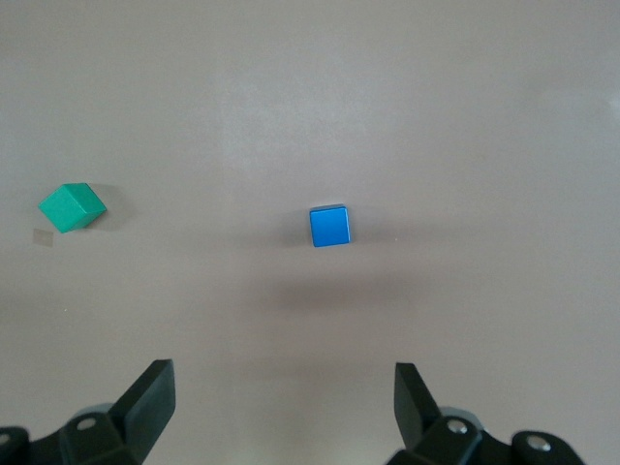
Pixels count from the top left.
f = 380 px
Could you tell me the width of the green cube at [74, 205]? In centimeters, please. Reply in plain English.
A gripper closing on the green cube at [74, 205] needs an opening of about 6.7 centimeters.

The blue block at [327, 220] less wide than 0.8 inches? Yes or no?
no

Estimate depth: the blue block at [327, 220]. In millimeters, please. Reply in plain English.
Relative to the camera, the blue block at [327, 220] sits at a depth of 500 millimeters.

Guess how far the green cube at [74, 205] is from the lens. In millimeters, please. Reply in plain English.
The depth of the green cube at [74, 205] is 495 millimeters.

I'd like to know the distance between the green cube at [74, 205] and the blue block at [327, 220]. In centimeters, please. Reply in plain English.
The segment joining the green cube at [74, 205] and the blue block at [327, 220] has a length of 33.9 centimeters.

